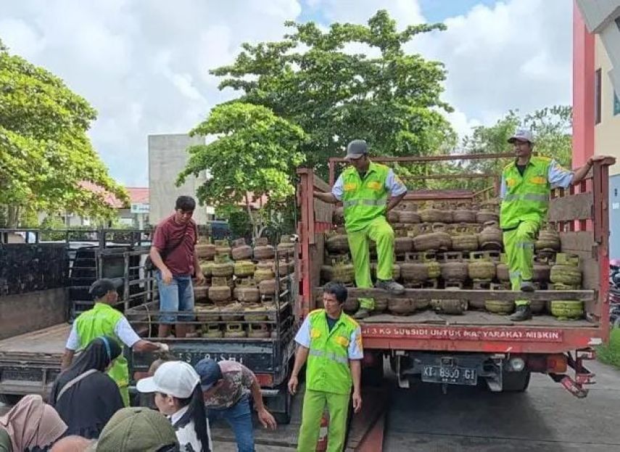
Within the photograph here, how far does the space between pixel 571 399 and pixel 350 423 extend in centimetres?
277

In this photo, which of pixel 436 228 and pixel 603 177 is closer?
pixel 603 177

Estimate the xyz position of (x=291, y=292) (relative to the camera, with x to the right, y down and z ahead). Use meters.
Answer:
(-0.18, 0.67, 6.22)

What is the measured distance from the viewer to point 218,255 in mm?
6660

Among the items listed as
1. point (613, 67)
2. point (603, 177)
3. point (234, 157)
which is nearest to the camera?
point (613, 67)

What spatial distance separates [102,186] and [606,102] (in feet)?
41.5

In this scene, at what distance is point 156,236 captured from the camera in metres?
5.72

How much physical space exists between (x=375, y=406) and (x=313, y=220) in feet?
7.35

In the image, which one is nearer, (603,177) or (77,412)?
(77,412)

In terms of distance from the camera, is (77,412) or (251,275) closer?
(77,412)

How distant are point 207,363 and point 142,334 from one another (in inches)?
100

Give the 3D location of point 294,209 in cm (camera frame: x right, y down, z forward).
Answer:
(-51, -53, 1973)

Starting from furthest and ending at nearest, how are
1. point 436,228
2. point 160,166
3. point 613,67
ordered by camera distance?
point 160,166 > point 436,228 > point 613,67

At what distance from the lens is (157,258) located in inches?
222

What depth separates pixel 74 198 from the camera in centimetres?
1397

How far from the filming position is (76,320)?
436 cm

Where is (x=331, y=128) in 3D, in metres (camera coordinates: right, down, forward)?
(0.61, -2.85, 18.02)

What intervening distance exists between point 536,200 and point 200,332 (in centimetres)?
326

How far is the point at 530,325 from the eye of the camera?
4.72m

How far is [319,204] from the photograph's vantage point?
5633 millimetres

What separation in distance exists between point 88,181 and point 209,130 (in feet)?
14.3

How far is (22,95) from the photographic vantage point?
1267 cm

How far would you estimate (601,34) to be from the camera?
2.87m
